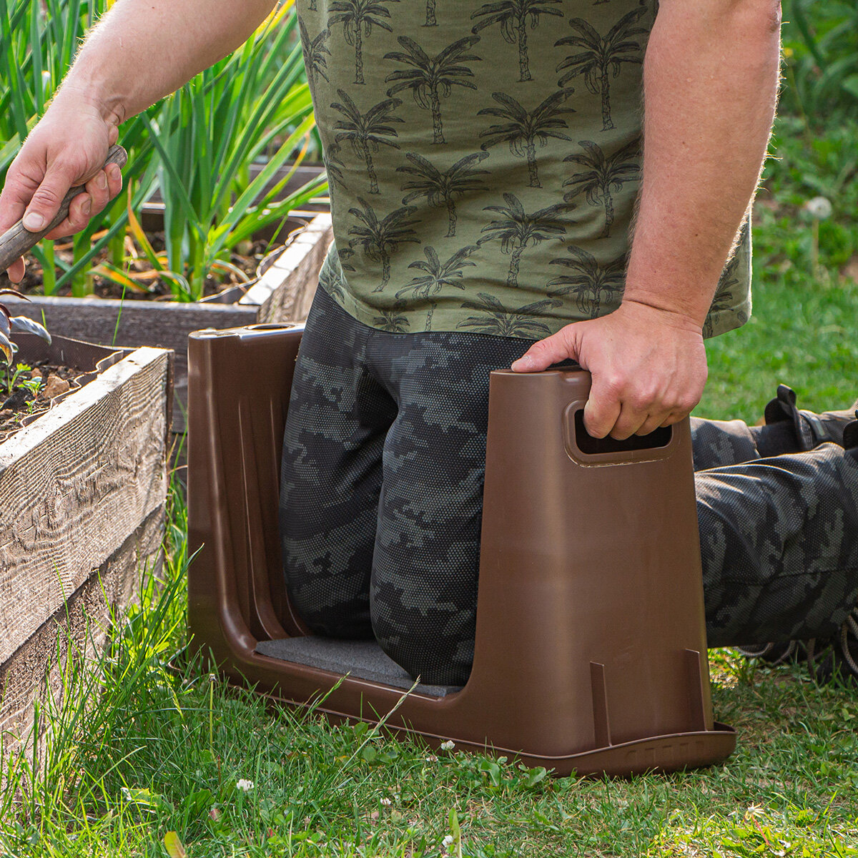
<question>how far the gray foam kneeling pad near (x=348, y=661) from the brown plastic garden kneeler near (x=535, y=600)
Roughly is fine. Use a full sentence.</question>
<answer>The straight-line distance between the gray foam kneeling pad near (x=348, y=661) and the brown plastic garden kneeler near (x=535, y=600) is 0.3 m.</answer>
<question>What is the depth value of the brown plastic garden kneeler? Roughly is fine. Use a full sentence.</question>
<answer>The distance between the lens and the brown plastic garden kneeler is 1.5 m.</answer>
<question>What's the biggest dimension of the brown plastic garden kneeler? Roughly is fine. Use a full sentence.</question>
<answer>The longest visible dimension of the brown plastic garden kneeler is 0.6 m.</answer>
